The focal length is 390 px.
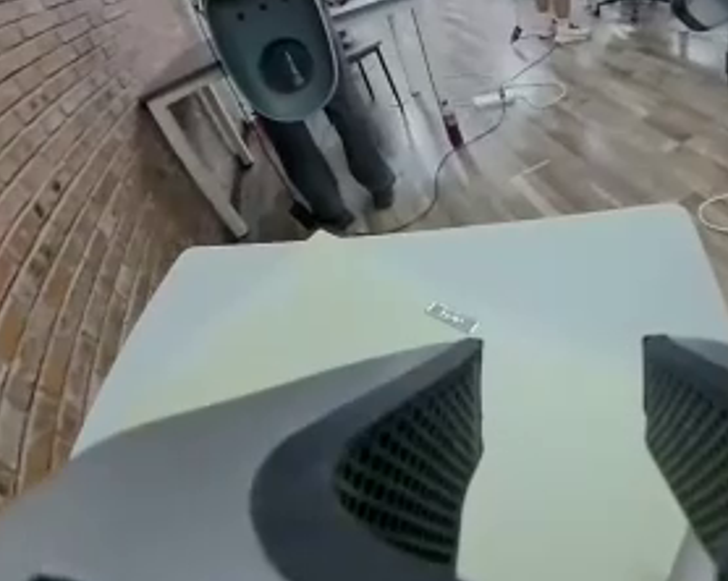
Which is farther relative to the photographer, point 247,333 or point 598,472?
point 247,333

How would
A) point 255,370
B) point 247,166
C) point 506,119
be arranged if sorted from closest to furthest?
point 255,370 → point 506,119 → point 247,166

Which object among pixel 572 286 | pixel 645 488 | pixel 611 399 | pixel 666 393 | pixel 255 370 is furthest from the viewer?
pixel 255 370

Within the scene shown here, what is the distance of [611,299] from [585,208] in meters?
1.189

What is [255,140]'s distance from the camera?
2.729 m

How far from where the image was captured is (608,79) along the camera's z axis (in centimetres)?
166.7

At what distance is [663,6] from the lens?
1928mm

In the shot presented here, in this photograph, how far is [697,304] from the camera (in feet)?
0.751

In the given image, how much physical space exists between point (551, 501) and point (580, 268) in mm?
179

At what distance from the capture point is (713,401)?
6.7 centimetres

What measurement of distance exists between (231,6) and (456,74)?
6.020 feet

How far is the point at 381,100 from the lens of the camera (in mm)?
2484

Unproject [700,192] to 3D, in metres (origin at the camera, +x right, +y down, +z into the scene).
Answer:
(1.156, -0.280, 1.025)

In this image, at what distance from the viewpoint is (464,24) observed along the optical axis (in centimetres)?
298.7

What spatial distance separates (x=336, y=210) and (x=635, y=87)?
5.385 ft

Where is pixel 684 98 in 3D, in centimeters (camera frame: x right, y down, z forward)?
(149.7, -87.4, 130.7)

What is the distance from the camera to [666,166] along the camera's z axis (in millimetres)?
1163

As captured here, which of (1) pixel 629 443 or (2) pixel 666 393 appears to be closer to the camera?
(2) pixel 666 393

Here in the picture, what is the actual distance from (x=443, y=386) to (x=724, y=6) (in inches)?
7.30

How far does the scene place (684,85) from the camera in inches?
53.32

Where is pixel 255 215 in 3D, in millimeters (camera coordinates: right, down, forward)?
(-552, -349, 2123)

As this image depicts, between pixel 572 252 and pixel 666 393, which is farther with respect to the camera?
pixel 572 252

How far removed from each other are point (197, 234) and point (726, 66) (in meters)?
2.717
